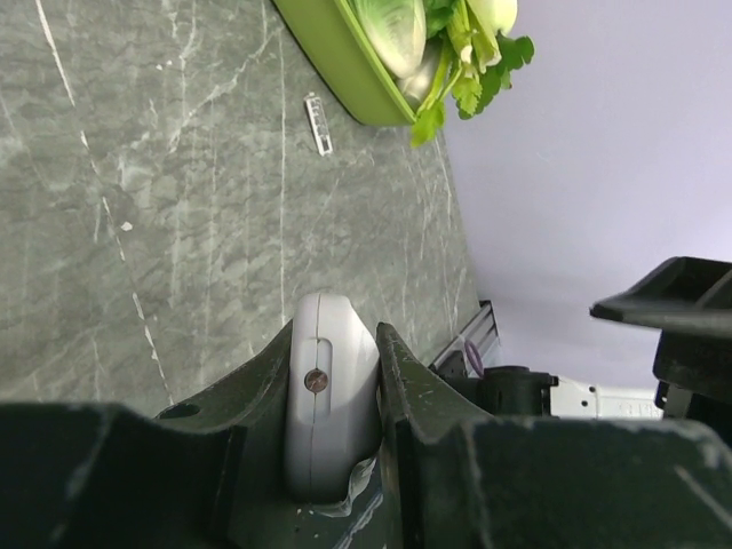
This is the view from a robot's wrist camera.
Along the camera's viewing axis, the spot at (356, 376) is 9.9 cm out.
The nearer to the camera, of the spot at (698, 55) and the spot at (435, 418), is the spot at (435, 418).
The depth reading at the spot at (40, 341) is 23.7 cm.
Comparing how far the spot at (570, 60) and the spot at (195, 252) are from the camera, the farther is the spot at (570, 60).
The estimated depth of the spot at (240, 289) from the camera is 35.5 cm.
